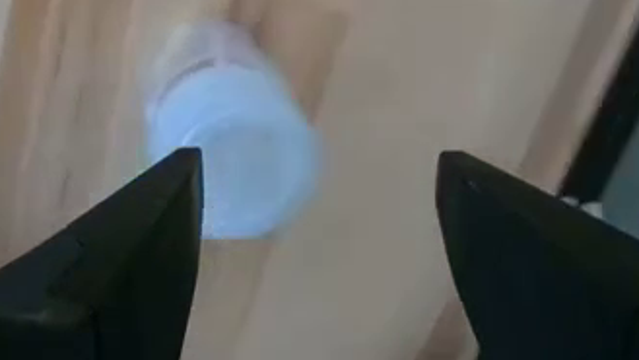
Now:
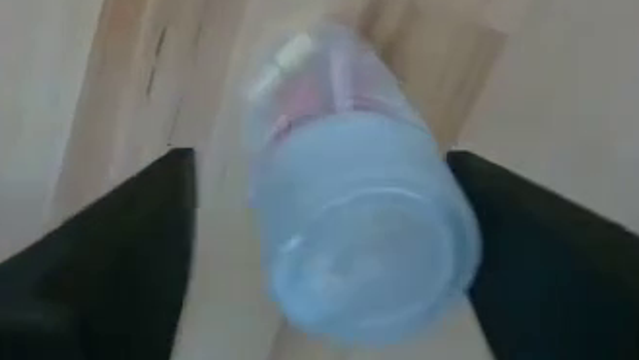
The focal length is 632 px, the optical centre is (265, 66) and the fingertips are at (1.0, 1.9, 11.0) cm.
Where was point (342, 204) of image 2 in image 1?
[212, 123]
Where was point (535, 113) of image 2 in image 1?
[380, 80]
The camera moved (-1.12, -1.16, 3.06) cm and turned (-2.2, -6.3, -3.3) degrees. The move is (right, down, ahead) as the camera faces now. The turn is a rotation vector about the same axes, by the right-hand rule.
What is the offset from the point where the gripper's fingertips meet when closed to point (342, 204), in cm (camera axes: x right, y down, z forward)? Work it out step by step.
In image 1: (212, 123)
Lens distortion: small
Without the rotation = (212, 123) rotated by (2.2, 6.3, 3.3) degrees = (279, 97)
Shift in y = 97 - 204 = -107 px
Pixels from centre = 97 - 66 = 31 px
Depth = (focal length * move down - pixels from centre * move ahead) / shift = (632 * (-1.16) - 31 * 3.06) / (-107) = (-733.12 - 94.86) / (-107) = -827.98 / (-107) = 7.7 cm
Right of the camera = (x - centre x) * depth / focal length = (342 - 265) * 7.7 / 632 = 0.9 cm
Down from the camera = (y - centre y) * depth / focal length = (204 - 66) * 7.7 / 632 = 1.7 cm
Offset = (right, down, depth) - fingertips = (0.9, 1.7, 7.7) - (1.0, 1.9, 11.0) = (-0.1, -0.2, -3.3) cm
If I closed now, would that point be between the fingertips? maybe
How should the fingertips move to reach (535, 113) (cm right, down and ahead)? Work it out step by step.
In image 1: (380, 80)
Lens distortion: small
Without the rotation = (380, 80) rotated by (2.2, 6.3, 3.3) degrees = (453, 65)
Shift in x = 453 - 535 = -82 px
Pixels from centre = 453 - 265 = 188 px
Depth = (focal length * move right - pixels from centre * move ahead) / shift = (632 * (-1.12) - 188 * 3.06) / (-82) = (-707.84 - 575.28) / (-82) = -1283.12 / (-82) = 15.6 cm
Right of the camera = (x - centre x) * depth / focal length = (535 - 265) * 15.6 / 632 = 6.7 cm
Down from the camera = (y - centre y) * depth / focal length = (113 - 66) * 15.6 / 632 = 1.2 cm
Offset = (right, down, depth) - fingertips = (6.7, 1.2, 15.6) - (1.0, 1.9, 11.0) = (5.7, -0.7, 4.6) cm
If I closed now, would that point be between the fingertips? no
